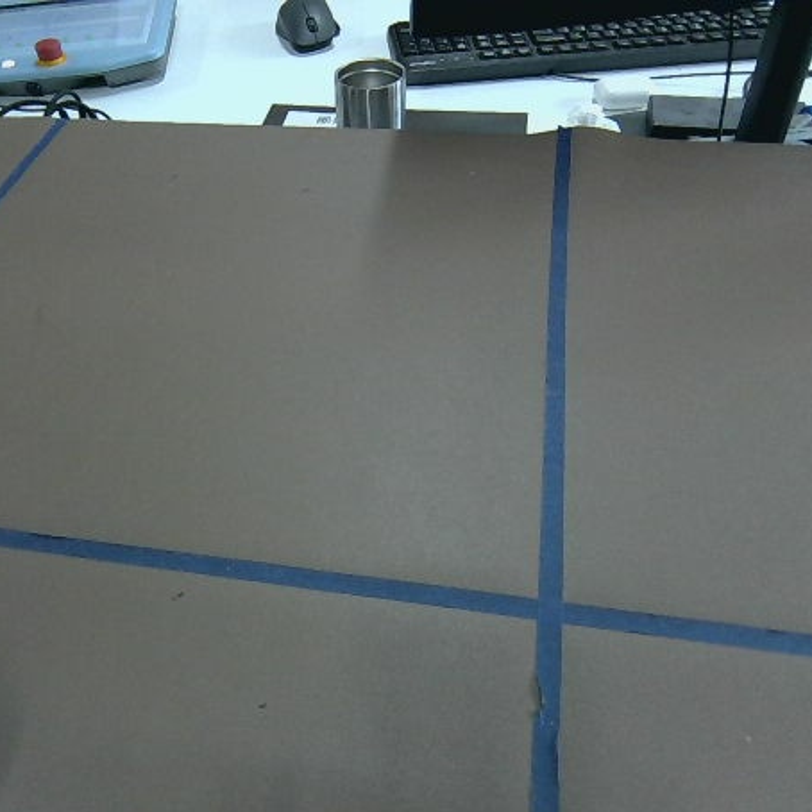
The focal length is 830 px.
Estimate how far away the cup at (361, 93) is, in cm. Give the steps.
True size ≈ 5.2 cm
Opposite edges: (337, 93), (403, 93)
Size in the image = 403 - 337 = 66 px
Depth = focal length * true size / size in the image = 830 * 5.2 / 66 = 65.4 cm
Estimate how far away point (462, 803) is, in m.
0.297
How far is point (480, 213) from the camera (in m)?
0.551
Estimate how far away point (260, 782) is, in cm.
30.7
